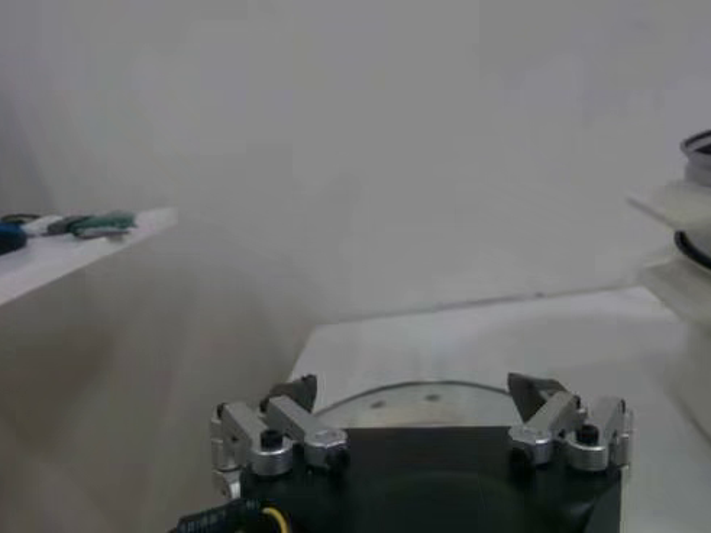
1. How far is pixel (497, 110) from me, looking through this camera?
22.7 in.
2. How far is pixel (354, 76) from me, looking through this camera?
23.1 in.
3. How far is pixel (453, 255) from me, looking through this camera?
25.4 in.
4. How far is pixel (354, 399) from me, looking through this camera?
19.1 in.
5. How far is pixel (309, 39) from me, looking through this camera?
22.9 in.
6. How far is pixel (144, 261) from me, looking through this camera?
27.7 in.
